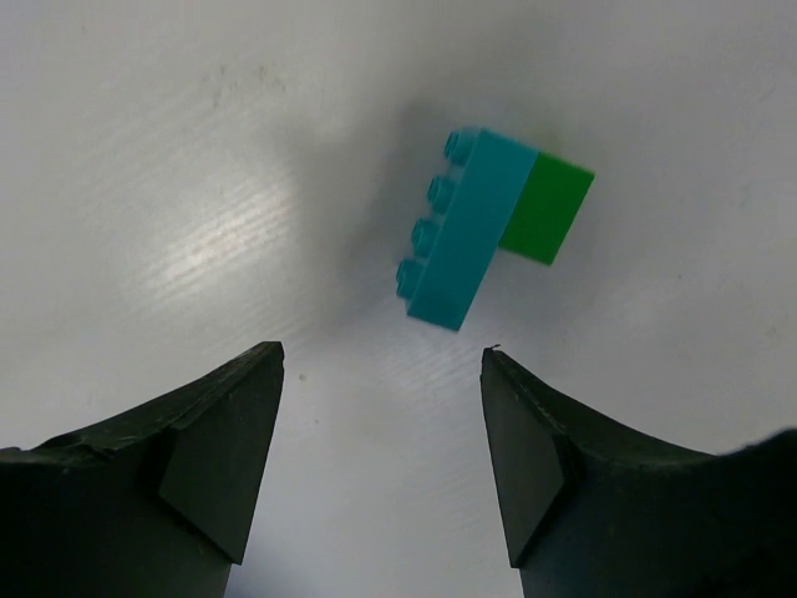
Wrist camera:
Along the approach direction, how far is the green lego located at (x=557, y=186) past the fingertips, in cm?
Answer:
~4.2 centimeters.
How much left-right adjustment before the fingers are lined up with the green lego located at (x=557, y=186), in cm?
Answer:
Right by 5.5 centimeters.
